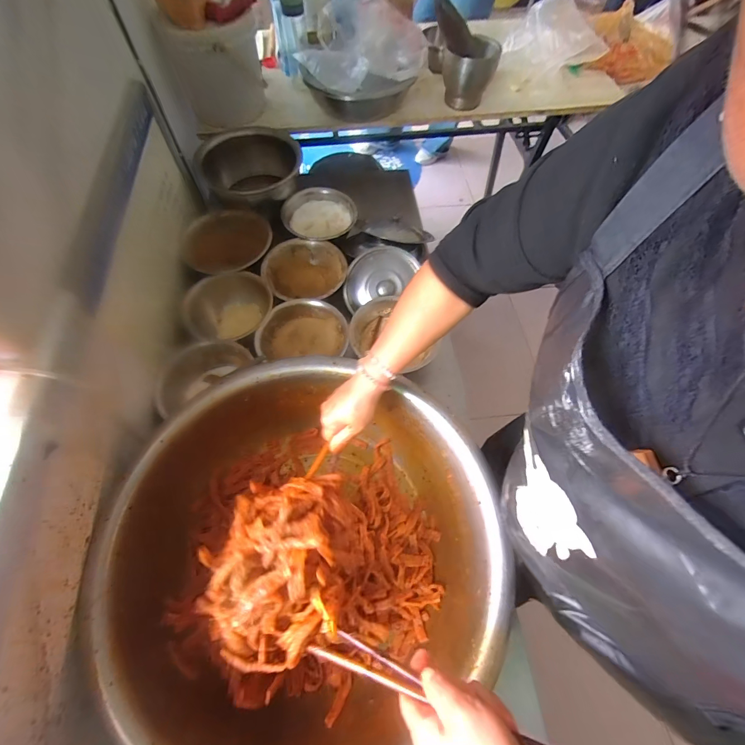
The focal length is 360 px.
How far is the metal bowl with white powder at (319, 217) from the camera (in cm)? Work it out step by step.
Endpoints: (280, 214), (357, 214)
Physical span ≈ 20.1 cm
Span in the image = 357 - 280 = 77 px
Depth = focal length · physical span / span in the image = 360 · 20.1 / 77 = 94.0 cm
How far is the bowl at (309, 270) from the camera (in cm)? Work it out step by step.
Endpoints: (260, 269), (347, 269)
Physical span ≈ 20.4 cm
Span in the image = 347 - 260 = 87 px
Depth = focal length · physical span / span in the image = 360 · 20.4 / 87 = 84.4 cm
